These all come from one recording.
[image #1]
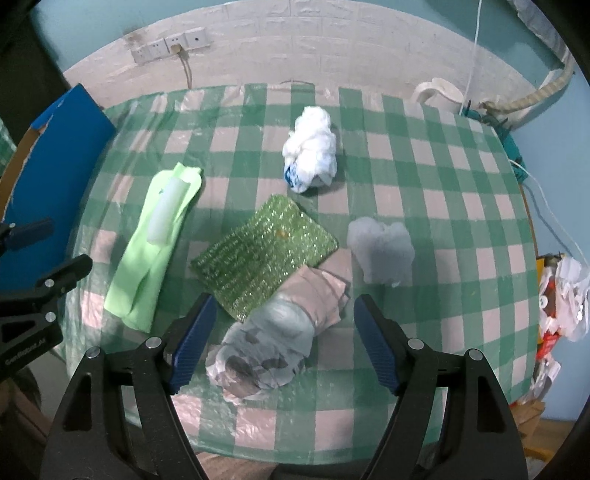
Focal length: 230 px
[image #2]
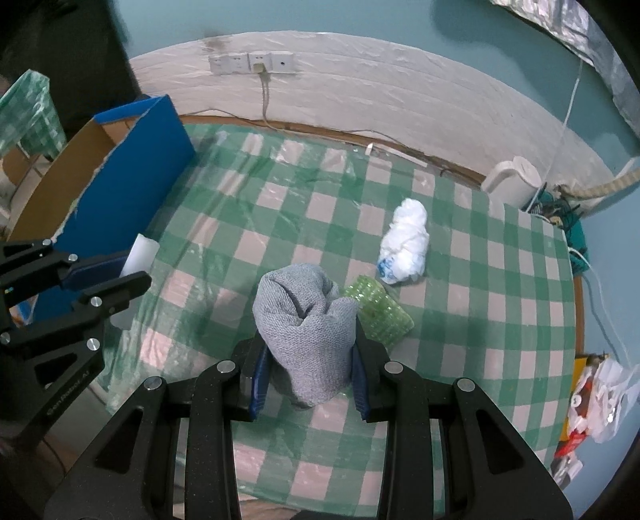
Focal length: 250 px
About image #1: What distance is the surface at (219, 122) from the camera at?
Close to 24.0 cm.
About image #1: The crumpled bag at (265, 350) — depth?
The camera is 12.6 cm from the crumpled bag at (265, 350).
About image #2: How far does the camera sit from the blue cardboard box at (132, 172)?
Around 21.4 cm.
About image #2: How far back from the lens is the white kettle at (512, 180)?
Depth: 50.8 cm.
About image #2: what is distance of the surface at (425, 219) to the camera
I'd estimate 23.5 cm.
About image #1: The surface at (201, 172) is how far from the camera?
22.4 cm from the camera.
